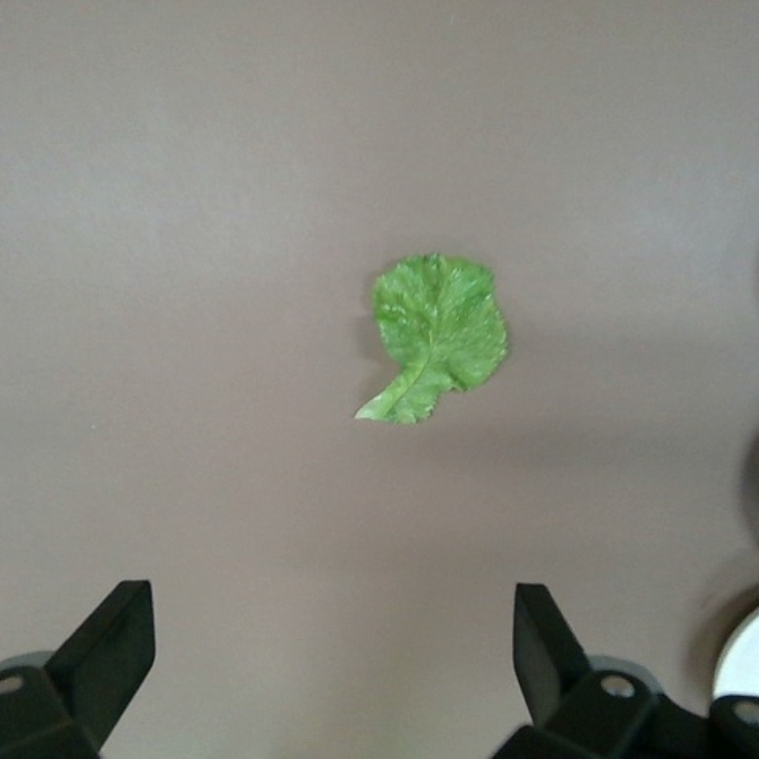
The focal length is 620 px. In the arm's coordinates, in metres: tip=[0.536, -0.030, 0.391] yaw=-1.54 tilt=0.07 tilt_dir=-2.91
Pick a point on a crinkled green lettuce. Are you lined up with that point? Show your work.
Crinkled green lettuce: at (438, 320)
Going straight down, the gripper lands at: (354, 385)
Gap right in the image: about 0.076 m
Gap up in the image: about 0.059 m
Image right, in the arm's axes = (cos(yaw), sin(yaw)) = (cos(-1.54), sin(-1.54)) = (0.031, -1.000)
Image up, in the arm's axes = (-sin(yaw), cos(yaw)) = (1.000, 0.031)
Move = gap right * image right + gap up * image up = 0.076 * (0.031, -1.000) + 0.059 * (1.000, 0.031) = (0.061, -0.074) m
New position = tip + move = (0.536, -0.030) + (0.061, -0.074) = (0.597, -0.104) m
Distance to move = sqrt(0.061^2 + (-0.074)^2) = 0.096 m
Lined up (within 0.02 m)? 0.096 >= 0.02, so no
